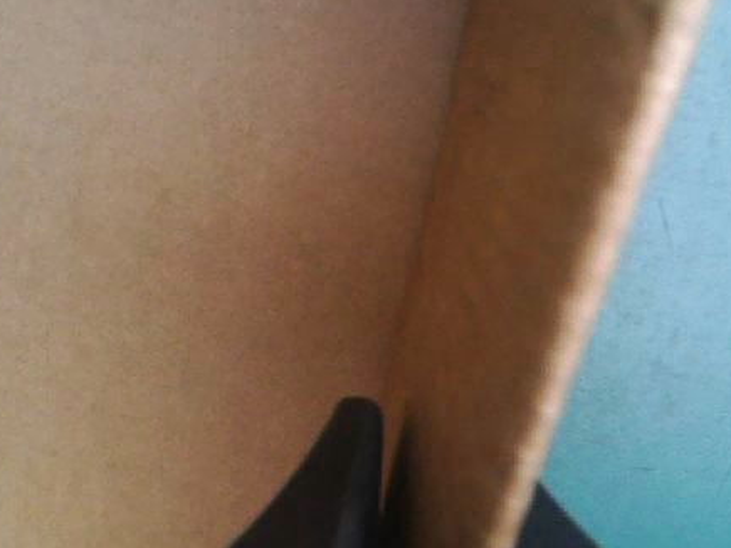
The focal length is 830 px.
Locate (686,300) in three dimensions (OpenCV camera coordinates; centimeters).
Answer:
(8.0, 0.6, 20.4)

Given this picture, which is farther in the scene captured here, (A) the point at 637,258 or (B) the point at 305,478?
(A) the point at 637,258

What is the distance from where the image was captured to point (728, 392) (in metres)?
0.208

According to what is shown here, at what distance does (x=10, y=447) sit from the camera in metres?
0.209

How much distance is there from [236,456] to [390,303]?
54mm

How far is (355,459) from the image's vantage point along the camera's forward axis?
10.0 cm

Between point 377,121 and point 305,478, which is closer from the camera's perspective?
point 305,478

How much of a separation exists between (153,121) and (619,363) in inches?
4.99

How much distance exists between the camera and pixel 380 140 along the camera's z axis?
0.621 feet

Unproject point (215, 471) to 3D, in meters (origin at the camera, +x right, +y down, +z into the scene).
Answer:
(-0.037, 0.048, 0.209)

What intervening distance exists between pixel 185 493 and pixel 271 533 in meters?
0.133

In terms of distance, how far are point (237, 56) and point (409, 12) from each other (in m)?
0.040

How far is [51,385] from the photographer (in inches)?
8.08

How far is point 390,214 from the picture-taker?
19.3 centimetres

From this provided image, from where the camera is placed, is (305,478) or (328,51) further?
(328,51)

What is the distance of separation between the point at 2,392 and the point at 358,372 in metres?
0.085

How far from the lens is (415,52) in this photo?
0.184m

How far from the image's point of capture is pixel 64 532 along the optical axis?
0.700ft

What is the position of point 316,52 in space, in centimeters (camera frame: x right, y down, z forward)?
(-1.1, -5.0, 18.6)

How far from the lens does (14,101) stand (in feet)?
0.626

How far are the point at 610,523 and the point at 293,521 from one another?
0.153 m
